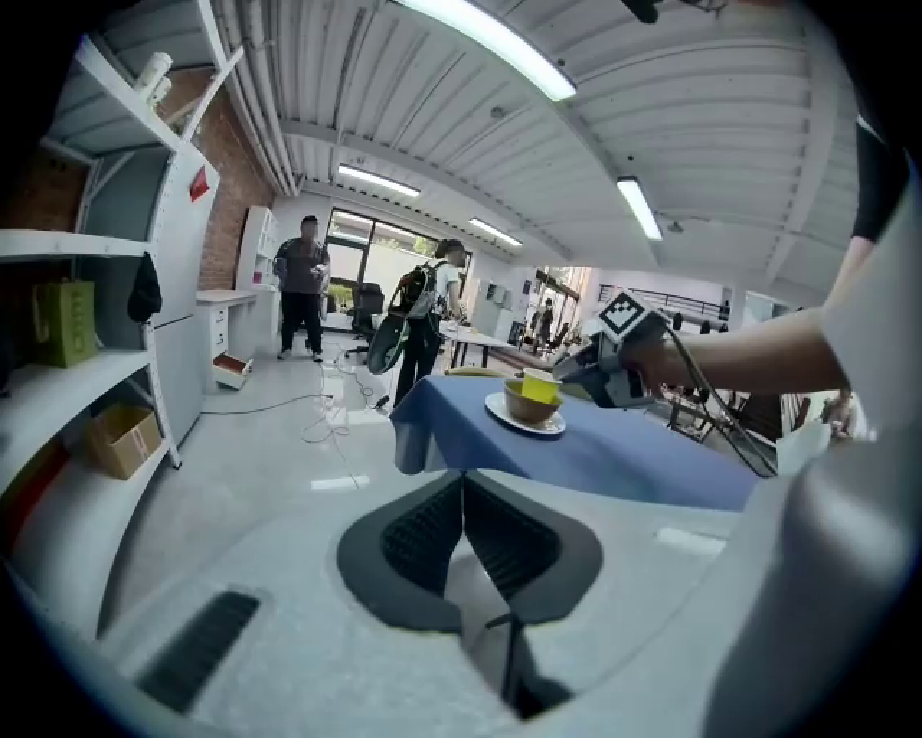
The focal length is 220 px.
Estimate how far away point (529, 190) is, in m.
2.589
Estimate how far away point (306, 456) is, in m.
1.076
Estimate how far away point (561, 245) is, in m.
4.170
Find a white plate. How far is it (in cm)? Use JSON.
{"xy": [494, 404], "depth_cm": 39.8}
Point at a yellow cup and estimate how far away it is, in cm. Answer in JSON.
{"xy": [539, 385], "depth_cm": 36.3}
